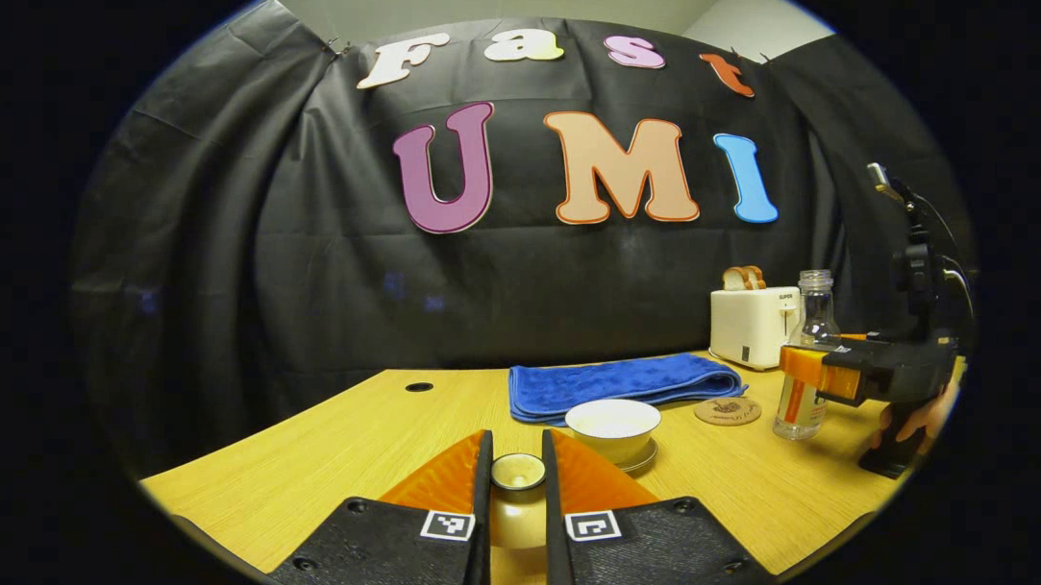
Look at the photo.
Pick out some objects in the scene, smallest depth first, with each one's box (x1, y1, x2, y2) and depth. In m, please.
white bowl: [564, 399, 661, 464]; 0.219 m
round wooden coaster: [694, 397, 762, 426]; 0.291 m
blue towel: [508, 353, 747, 427]; 0.403 m
white toaster: [709, 286, 802, 370]; 0.429 m
colourful letter: [713, 134, 778, 223]; 0.585 m
colourful letter: [544, 111, 700, 224]; 0.592 m
colourful letter: [393, 102, 493, 233]; 0.620 m

